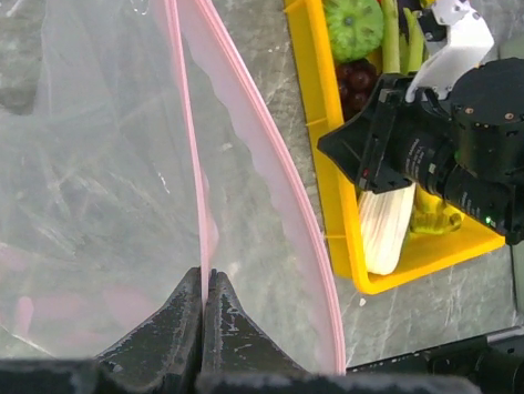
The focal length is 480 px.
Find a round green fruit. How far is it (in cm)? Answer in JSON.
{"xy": [352, 7], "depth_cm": 47.2}
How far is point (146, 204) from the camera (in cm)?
41.6
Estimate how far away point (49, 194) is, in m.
0.402
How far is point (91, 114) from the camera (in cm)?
41.3
